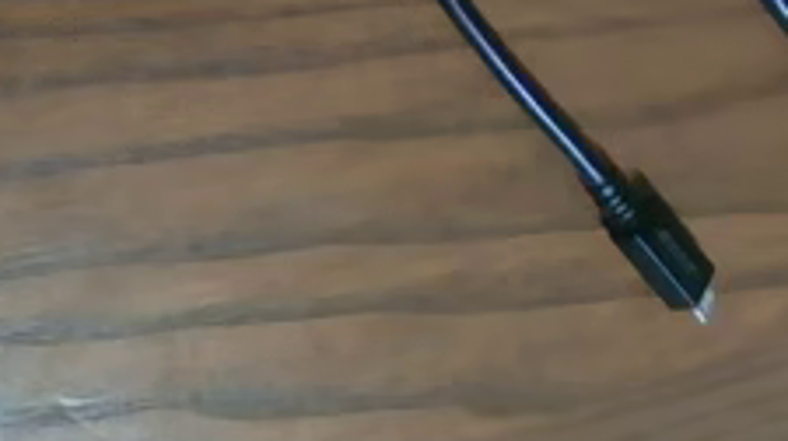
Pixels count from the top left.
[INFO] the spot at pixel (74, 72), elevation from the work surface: 0 inches.
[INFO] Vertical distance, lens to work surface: 7 inches.
